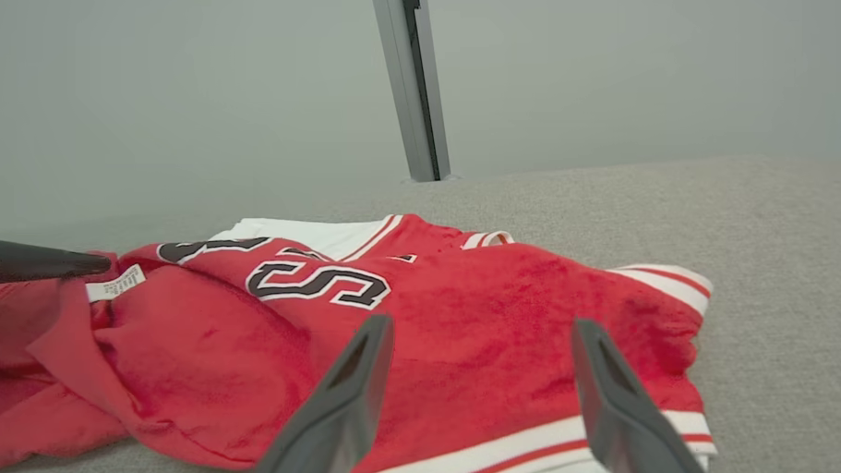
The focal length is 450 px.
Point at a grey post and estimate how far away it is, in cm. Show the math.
Position in the image: (411, 80)
Edges: (390, 82), (437, 72)
Span in pixels = sqrt((437 - 390)**2 + (82 - 72)**2) = 48 px
Physical span ~ 6.6 cm
Distance = focal length * physical span / span in pixels = 450 * 6.6 / 48 = 61.9 cm
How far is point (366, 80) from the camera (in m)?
0.610
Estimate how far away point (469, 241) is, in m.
0.284
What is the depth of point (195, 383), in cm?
18.9
